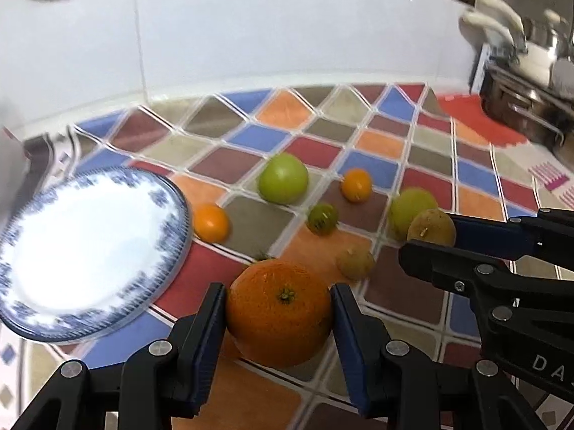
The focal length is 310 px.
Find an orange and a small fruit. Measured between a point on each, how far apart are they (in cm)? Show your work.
Orange: at (355, 186), depth ≈ 30.0 cm
Small fruit: at (322, 218), depth ≈ 26.4 cm
Offset in the image plane ≈ 5.0 cm
Depth offset = 30.0 − 26.4 = 3.6 cm
Total distance = √(offset in the image plane² + depth offset²) = √(5.0² + 3.6²) = 6.2 cm
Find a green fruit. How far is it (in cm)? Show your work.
Position in the image: (282, 182)
Edges: (272, 202), (296, 158)
Apparent size = √((296 − 272)² + (202 − 158)²) = 50 px
Real size ≈ 4.8 cm
Depth = focal length × real size ÷ apparent size = 310 × 4.8 ÷ 50 = 29.8 cm
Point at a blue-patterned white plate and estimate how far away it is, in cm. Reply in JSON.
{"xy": [99, 243], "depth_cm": 25.2}
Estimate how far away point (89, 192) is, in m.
0.30
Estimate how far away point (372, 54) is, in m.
0.49
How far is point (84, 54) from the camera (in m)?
0.32
